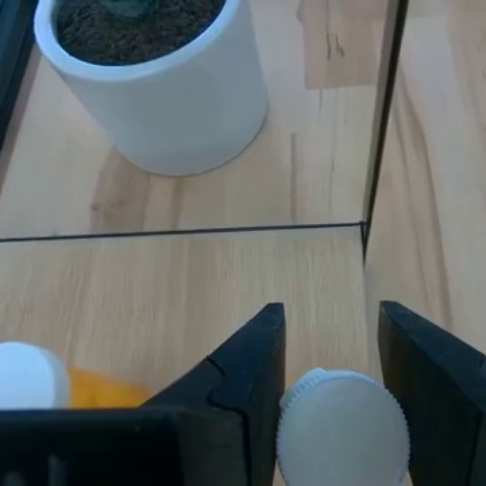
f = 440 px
> Please say if the orange bottle at pixel (3, 385) is on the left or right of the tool.
left
> What's the distance to the white-capped medicine bottle at pixel (340, 421) from the camera position?
approx. 0.076 metres
> Estimate the vertical offset, in the tool frame, from the end-effector axis to the orange bottle at pixel (3, 385).
0.004 metres down
